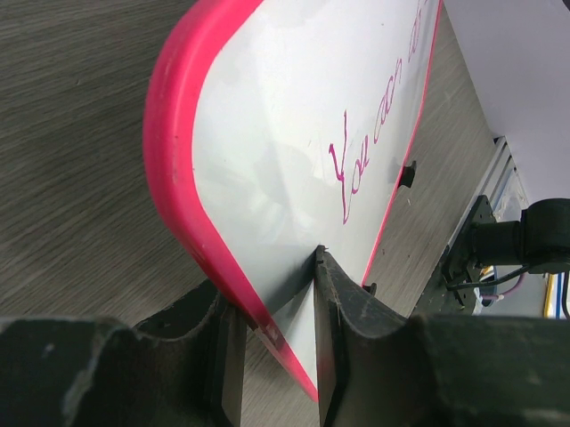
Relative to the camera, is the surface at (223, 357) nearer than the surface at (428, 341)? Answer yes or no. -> no
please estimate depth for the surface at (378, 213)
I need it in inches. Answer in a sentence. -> It's roughly 12in from the lens.
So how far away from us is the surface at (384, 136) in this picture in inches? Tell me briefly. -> 9in or so.
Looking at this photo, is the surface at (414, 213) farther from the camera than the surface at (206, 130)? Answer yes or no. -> yes
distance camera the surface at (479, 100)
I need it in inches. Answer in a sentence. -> The depth is 26in.
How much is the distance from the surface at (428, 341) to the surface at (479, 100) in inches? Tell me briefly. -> Approximately 30in.
